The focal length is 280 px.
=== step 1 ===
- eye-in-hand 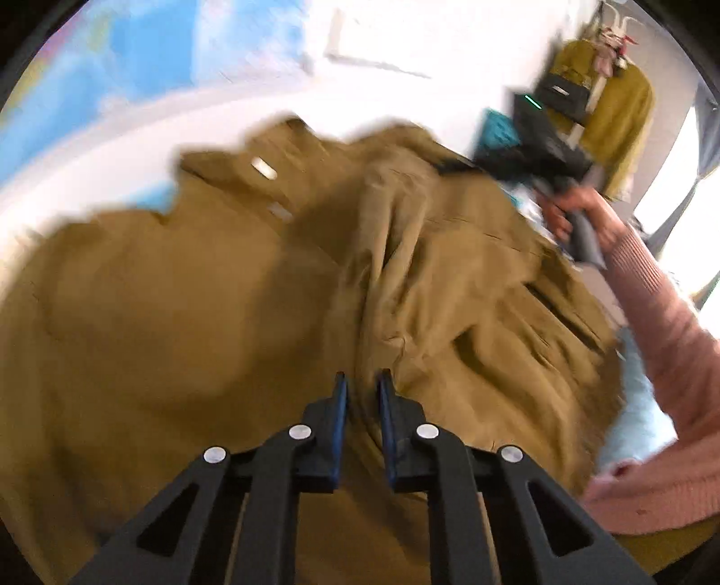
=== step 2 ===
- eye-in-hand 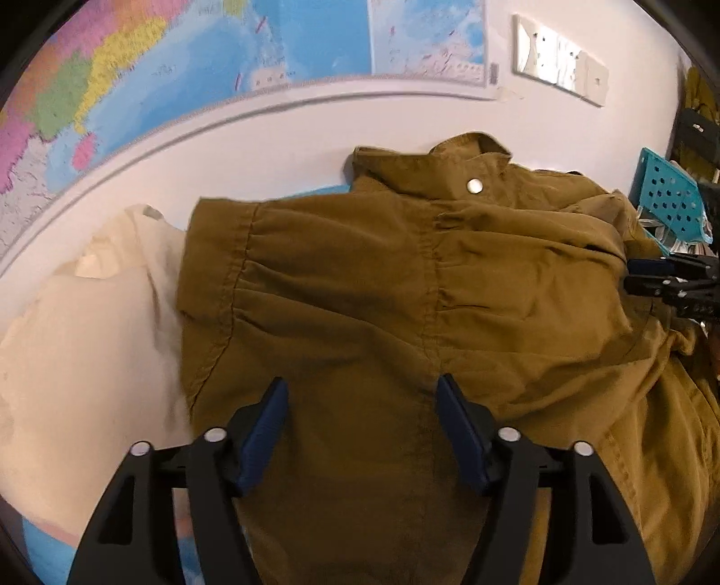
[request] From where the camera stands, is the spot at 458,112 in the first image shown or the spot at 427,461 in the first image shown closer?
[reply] the spot at 427,461 in the first image shown
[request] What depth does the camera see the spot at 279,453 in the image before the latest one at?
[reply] 65 millimeters
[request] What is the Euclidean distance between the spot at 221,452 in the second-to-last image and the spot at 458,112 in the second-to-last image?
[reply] 719 millimeters
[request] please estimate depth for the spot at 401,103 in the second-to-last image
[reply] 392 millimeters
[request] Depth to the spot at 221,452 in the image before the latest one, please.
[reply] 65 millimeters
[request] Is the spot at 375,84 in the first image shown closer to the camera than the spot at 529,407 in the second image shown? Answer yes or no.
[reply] no
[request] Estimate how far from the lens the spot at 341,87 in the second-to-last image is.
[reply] 304 millimeters
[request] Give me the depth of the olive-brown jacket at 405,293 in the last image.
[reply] 138 millimeters
